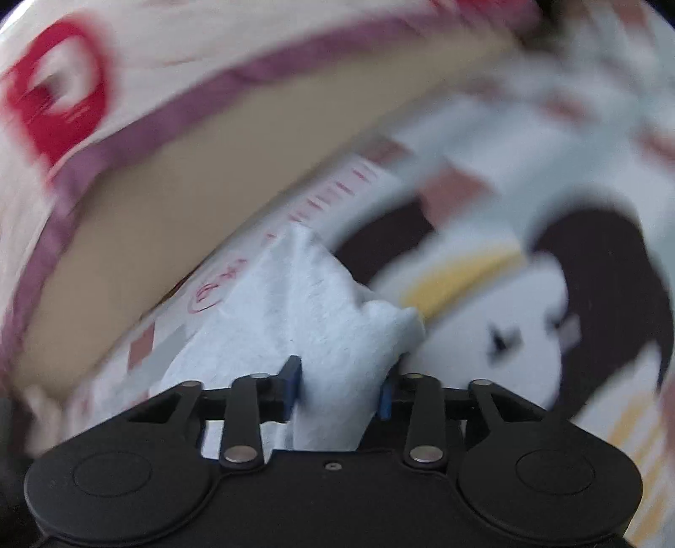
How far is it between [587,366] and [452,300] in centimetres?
9.1

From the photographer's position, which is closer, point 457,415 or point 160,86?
point 457,415

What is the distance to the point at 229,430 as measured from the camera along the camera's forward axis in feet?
0.215

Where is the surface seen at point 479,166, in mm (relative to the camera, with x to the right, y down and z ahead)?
(130, -111, 236)

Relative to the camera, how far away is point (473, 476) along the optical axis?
0.156 feet

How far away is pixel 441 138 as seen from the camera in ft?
0.960

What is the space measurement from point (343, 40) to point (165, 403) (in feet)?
1.340

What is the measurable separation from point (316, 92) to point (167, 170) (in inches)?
8.26

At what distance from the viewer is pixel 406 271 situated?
21.2 cm

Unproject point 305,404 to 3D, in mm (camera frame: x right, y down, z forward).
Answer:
(-10, 45, 123)

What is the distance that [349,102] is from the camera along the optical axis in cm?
34.7

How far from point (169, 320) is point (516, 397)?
0.384m

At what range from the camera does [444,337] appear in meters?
0.168

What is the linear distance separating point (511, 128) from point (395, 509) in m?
0.328

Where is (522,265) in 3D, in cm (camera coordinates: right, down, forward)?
(11.6, -1.7, 16.5)

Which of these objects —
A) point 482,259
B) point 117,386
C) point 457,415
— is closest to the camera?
point 457,415

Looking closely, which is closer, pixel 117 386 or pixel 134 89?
pixel 134 89

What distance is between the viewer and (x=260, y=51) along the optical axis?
277 mm

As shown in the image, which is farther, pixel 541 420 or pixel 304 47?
pixel 304 47

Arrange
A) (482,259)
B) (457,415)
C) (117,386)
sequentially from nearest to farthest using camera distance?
(457,415) → (482,259) → (117,386)

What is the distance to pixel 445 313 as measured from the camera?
17.6 cm

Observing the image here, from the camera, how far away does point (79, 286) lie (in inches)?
14.49

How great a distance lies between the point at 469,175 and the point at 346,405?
217mm
